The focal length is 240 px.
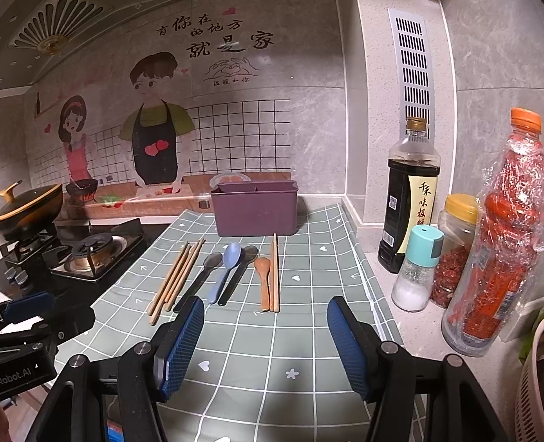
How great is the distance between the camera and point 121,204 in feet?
2.31

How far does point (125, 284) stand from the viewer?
14.62 inches

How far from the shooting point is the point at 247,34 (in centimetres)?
49.4

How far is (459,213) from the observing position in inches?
9.94

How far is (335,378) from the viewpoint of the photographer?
0.21m

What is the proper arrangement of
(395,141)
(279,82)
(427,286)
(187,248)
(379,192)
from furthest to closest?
(279,82), (187,248), (379,192), (395,141), (427,286)

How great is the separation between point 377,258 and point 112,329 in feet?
1.54

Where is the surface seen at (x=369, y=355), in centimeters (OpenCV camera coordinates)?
(3.4, 4.6, 6.9)

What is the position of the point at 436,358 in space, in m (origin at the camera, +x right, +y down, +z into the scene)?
(0.207, 0.165, 0.210)

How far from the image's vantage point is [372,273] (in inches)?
14.23

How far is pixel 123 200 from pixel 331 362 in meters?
0.79

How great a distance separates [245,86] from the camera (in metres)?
0.55

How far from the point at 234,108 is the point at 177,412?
0.63m

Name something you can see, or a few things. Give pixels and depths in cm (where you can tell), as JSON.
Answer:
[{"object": "chilli jar", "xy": [455, 249], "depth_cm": 26.5}, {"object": "soy sauce bottle", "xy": [410, 194], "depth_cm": 32.9}, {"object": "pink strainer", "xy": [533, 402]}, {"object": "salt shaker", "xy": [418, 269], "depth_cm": 27.4}, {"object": "red bottle", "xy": [502, 238]}, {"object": "blue spoon", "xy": [228, 265], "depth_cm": 42.9}]

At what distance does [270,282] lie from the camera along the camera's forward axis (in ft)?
1.24

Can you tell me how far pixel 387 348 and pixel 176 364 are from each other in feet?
0.25

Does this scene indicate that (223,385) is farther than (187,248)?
No

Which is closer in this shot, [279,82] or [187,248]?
[187,248]
